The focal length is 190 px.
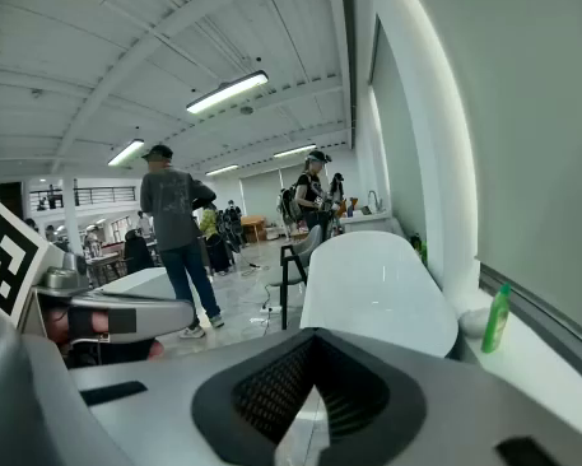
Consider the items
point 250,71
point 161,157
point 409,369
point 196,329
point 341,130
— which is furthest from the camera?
point 341,130

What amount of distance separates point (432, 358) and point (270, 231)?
4524mm

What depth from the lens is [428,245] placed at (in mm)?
859

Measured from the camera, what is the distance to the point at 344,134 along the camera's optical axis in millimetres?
3999

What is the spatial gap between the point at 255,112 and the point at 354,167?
7.923ft

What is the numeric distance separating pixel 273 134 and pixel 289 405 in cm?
460.5

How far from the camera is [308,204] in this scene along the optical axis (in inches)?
81.43

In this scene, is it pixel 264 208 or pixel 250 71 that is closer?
pixel 250 71

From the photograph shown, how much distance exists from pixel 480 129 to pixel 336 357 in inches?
36.69

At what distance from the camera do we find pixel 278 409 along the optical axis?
0.070 m

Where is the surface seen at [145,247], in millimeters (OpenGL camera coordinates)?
(-2427, -229, -2859)

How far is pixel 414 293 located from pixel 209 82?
313.6cm

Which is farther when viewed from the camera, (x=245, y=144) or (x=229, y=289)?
(x=245, y=144)

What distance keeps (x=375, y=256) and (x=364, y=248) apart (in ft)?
0.329

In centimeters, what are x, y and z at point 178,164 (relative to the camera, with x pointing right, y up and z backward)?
(-274.8, 164.9, -429.6)

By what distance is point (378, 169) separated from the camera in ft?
7.422

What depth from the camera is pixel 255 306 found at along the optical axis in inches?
79.00

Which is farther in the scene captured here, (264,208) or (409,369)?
(264,208)

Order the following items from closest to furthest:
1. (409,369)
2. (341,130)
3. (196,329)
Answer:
(409,369) < (196,329) < (341,130)

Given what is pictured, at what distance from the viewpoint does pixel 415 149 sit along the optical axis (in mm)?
1197

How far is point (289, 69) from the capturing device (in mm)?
2123

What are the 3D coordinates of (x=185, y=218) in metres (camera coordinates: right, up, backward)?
(-0.834, 0.117, -1.442)

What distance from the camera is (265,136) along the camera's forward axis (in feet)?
13.461
